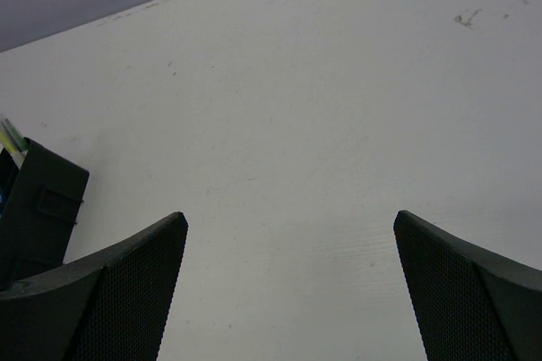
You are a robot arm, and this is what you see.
- The small scuff at (466, 17) — left of the gripper or not?
- no
- How deep is the small scuff at (466, 17) relative to the fingertips, in the gripper's pointing direction, in mm?
- Roughly 366 mm.
